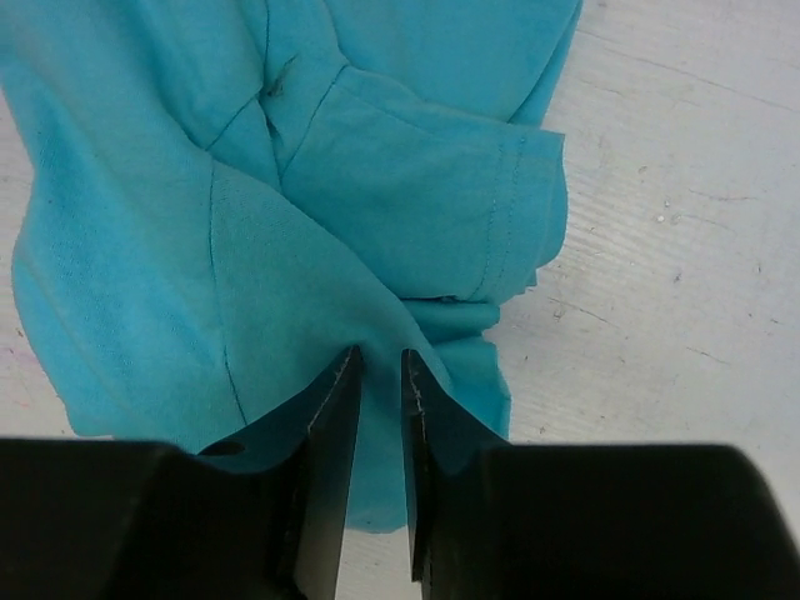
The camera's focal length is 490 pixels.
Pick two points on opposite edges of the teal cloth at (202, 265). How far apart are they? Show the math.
Real size ≈ 15.9 cm
Edges: (13, 265), (540, 265)
Size in the image = 540 − 13 = 527 px
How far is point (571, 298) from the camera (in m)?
0.193
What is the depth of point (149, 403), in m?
0.135
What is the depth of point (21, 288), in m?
0.141
